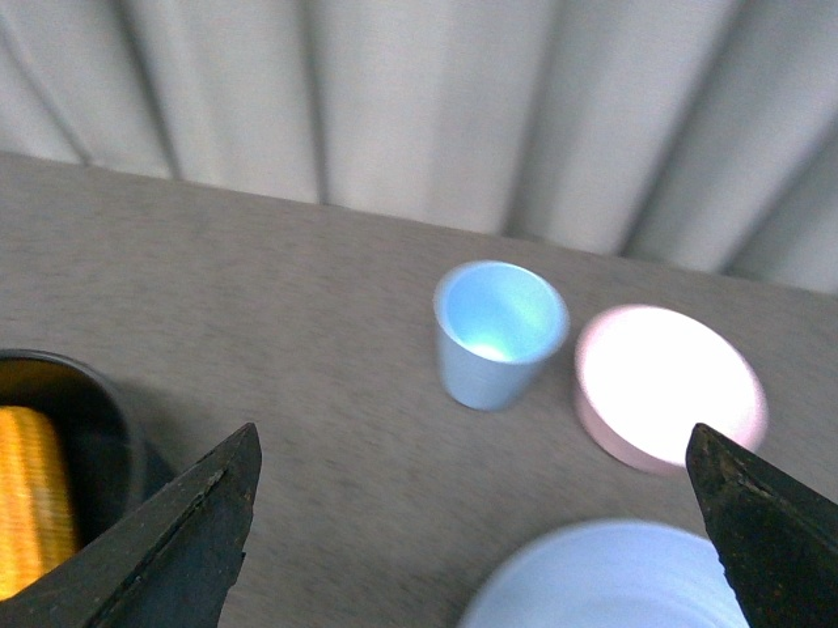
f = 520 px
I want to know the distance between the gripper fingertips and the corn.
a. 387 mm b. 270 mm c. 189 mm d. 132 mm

b.

